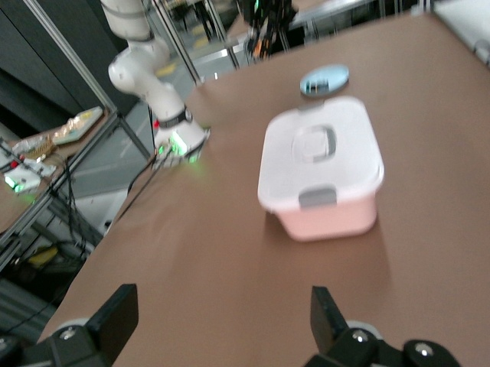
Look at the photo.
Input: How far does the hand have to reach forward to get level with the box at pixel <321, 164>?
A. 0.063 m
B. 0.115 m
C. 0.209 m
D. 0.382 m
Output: D
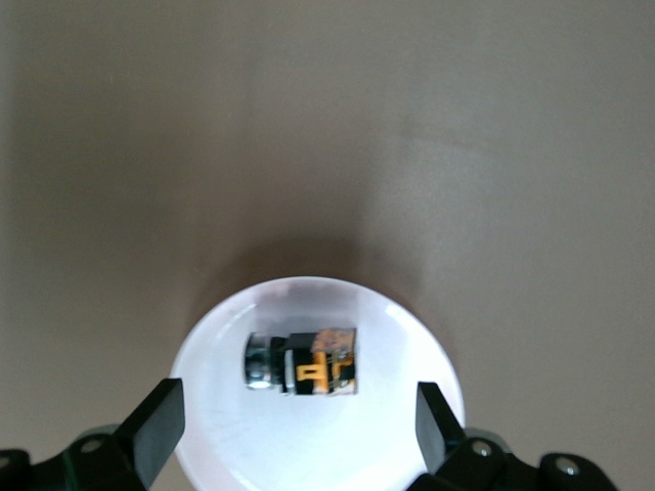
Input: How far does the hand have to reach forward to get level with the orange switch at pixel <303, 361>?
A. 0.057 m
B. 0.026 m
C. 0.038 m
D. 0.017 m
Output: A
